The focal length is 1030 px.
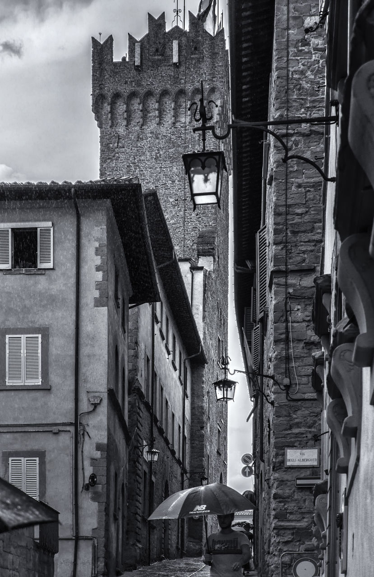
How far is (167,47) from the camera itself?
5422cm

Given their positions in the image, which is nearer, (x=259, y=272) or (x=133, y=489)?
(x=259, y=272)

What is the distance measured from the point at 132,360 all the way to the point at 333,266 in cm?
1783

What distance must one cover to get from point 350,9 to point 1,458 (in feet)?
48.6

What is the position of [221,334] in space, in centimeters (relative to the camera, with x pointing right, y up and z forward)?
(184, -243, 5469)

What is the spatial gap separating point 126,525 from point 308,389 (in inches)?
420

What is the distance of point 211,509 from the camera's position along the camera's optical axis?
483 inches

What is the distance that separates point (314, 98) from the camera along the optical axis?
1628cm

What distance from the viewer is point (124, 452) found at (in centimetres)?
2311

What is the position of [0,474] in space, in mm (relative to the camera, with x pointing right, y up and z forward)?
(-3383, -3371, 18703)

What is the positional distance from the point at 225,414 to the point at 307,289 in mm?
41821

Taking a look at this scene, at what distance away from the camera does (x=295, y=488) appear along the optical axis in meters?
14.8

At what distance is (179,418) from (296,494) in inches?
945

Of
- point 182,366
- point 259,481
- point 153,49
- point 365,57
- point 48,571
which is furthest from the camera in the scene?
point 153,49

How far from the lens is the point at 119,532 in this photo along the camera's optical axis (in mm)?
21547

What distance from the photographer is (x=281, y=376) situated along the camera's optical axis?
15.5 meters

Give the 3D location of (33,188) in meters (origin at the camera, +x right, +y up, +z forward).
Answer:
(-2.98, 1.94, 20.00)

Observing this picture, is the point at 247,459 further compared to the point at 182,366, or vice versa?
the point at 182,366

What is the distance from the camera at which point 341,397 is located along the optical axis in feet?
23.3

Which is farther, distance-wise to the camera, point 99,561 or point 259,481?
point 259,481

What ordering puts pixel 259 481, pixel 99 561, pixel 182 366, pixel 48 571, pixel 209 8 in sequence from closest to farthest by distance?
1. pixel 209 8
2. pixel 48 571
3. pixel 99 561
4. pixel 259 481
5. pixel 182 366

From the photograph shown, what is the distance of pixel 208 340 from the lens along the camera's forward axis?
47500 mm

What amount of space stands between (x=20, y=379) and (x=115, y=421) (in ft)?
7.99
